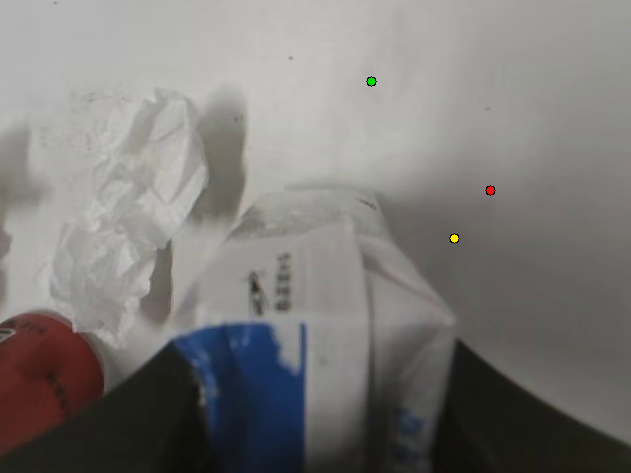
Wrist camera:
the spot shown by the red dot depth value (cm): 16
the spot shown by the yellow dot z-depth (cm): 17
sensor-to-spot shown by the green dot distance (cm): 16
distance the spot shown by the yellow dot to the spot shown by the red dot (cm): 2
